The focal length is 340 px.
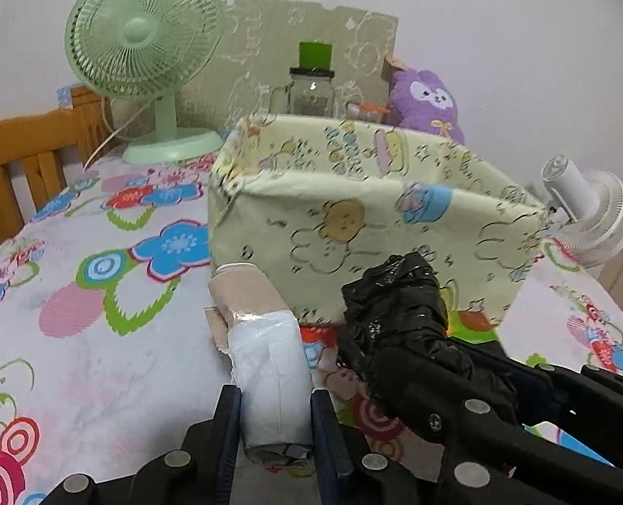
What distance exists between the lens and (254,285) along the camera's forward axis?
0.145 metres

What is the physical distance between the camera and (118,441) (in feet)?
0.397

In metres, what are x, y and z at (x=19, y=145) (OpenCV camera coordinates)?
(-0.603, -0.270, 0.489)

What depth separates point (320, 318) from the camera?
0.193 m

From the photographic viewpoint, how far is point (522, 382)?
8.9cm

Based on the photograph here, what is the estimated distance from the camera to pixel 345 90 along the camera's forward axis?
620mm

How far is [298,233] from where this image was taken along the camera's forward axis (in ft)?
0.515

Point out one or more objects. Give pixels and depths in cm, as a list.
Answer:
- flowered sheet (78, 322): 18.3 cm

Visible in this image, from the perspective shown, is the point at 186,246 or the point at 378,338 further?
the point at 186,246

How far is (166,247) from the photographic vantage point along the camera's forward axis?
26.4 centimetres

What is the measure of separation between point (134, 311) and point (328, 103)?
43.7 cm

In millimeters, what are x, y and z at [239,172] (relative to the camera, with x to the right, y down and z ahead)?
(-30, -35, 141)

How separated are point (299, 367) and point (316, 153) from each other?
20.9 cm

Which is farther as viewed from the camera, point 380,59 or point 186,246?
point 380,59

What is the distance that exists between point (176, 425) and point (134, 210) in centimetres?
25.7

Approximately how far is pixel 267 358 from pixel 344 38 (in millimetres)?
645

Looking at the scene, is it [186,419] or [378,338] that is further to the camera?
[186,419]

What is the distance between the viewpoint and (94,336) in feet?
0.573
